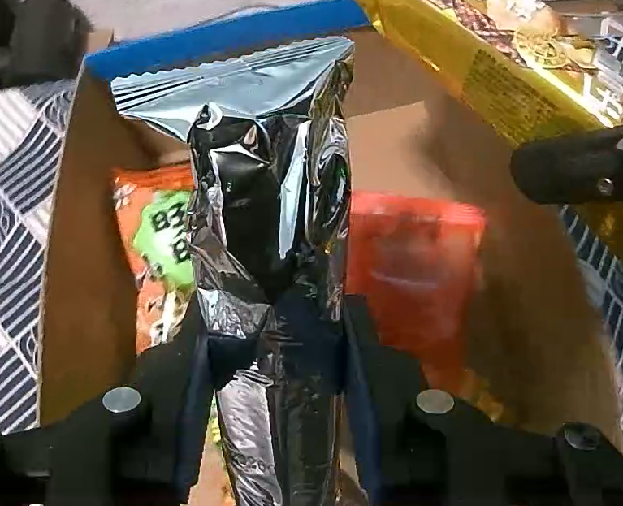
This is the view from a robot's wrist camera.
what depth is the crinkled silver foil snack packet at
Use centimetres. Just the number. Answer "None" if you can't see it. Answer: 8.9
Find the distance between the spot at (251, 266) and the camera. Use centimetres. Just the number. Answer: 9.0
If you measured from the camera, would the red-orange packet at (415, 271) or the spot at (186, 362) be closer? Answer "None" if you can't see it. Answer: spot at (186, 362)
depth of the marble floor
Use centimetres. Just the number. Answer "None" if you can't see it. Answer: None
